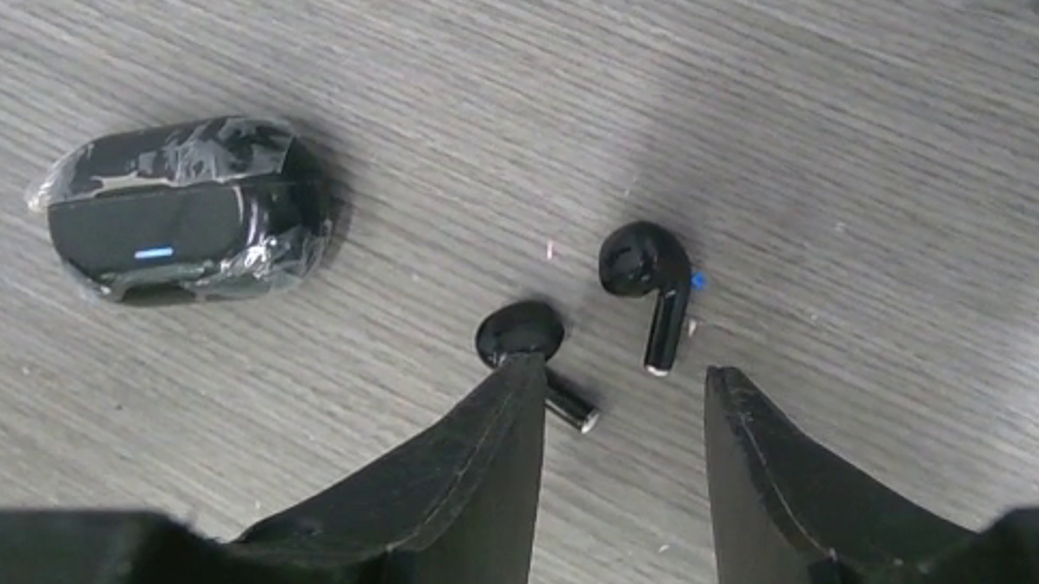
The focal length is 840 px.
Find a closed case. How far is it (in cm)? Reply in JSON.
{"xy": [179, 215], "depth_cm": 17.1}
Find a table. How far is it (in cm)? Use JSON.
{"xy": [956, 205], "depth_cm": 15.8}
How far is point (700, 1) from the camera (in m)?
0.164
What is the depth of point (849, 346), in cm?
16.6
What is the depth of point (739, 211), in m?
0.168
